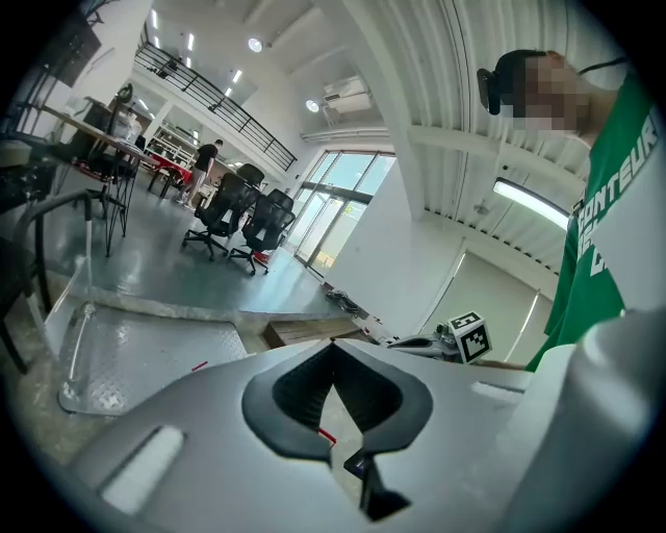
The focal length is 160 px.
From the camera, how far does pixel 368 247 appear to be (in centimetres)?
352.4

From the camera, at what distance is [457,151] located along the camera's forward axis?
4.274 ft

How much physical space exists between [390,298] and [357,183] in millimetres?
3530

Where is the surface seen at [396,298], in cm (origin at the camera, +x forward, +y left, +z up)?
(292.4, -128.6, -68.6)

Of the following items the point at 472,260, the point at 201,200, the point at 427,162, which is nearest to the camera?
the point at 201,200

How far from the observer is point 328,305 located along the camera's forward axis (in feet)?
8.812

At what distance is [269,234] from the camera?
195.4cm

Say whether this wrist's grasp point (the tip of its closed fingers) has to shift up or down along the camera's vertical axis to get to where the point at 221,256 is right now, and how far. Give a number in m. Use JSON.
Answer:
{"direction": "up", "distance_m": 0.144}

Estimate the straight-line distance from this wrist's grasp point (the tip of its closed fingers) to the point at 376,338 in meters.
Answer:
3.109

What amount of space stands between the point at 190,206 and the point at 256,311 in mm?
3444

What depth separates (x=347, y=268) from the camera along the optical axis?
3671 millimetres

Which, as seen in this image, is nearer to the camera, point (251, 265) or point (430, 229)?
point (251, 265)

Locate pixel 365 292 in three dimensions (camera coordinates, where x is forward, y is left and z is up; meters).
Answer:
(3.286, -0.732, -0.612)

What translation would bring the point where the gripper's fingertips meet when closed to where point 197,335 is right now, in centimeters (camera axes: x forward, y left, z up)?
(70.0, 90.4, -43.1)

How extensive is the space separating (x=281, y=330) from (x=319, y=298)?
1373 mm

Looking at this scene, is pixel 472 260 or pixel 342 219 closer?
pixel 472 260

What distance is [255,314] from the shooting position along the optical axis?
1.318m

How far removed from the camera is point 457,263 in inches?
98.15

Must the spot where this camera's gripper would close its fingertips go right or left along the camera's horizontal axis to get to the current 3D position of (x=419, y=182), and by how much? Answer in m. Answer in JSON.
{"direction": "right", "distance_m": 1.426}

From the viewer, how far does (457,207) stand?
2.195 metres

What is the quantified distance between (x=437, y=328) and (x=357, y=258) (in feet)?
10.968

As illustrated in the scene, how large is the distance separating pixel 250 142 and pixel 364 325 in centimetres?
712.5

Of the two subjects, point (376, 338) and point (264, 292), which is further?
point (376, 338)

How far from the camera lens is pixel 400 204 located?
3.348m

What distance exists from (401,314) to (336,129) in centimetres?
643.0

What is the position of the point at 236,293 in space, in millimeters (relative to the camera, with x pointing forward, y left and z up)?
(1403, 930, -293)

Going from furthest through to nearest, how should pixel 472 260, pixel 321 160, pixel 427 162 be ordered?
pixel 321 160 > pixel 472 260 > pixel 427 162
